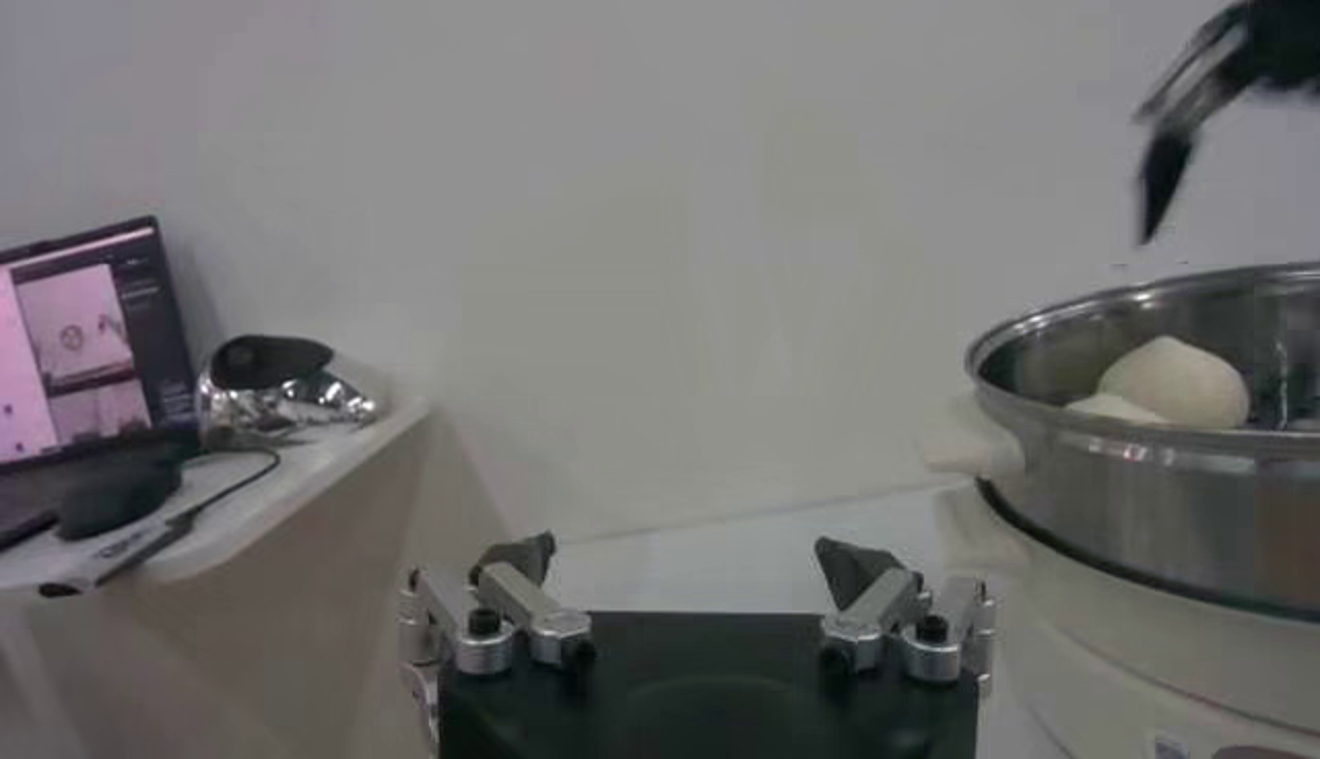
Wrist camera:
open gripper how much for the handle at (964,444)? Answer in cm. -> 4 centimetres.
